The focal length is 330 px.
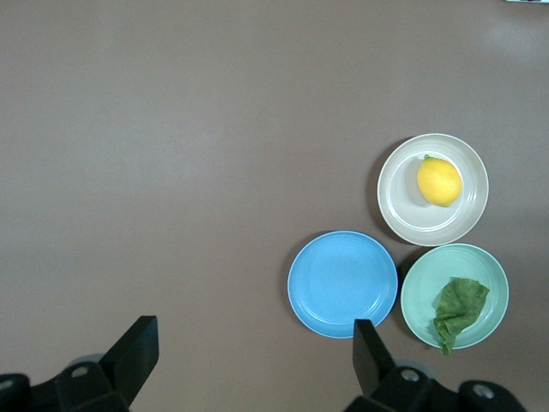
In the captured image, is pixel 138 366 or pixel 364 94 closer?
pixel 138 366

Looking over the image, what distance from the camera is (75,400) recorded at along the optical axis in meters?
0.089

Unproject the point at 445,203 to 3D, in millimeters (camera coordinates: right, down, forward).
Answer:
(284, -10, 558)

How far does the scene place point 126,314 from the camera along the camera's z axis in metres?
0.622

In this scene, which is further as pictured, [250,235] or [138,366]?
[250,235]

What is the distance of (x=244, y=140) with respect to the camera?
594mm

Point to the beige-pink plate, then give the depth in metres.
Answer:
(400,215), 0.598 metres

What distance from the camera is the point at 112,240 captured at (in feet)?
1.997

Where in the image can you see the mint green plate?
(491,268)

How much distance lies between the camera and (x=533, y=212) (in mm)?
610

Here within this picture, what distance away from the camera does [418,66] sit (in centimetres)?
58.5

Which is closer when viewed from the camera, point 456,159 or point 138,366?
point 138,366

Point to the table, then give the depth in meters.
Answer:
[253,339], 0.628 meters

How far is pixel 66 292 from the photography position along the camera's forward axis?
617 millimetres

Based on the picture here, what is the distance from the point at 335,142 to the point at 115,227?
43.0 centimetres

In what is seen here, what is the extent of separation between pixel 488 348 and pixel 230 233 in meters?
0.540

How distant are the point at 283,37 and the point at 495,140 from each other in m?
0.423

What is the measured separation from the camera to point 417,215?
60.0cm

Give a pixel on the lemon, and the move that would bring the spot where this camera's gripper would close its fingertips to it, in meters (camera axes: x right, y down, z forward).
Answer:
(440, 181), offset (0.280, -0.109, 0.382)

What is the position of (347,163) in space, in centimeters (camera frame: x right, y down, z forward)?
(12.7, -8.3, 59.9)

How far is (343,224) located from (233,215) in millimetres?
201

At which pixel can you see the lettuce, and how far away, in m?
[458, 306], 0.605 m
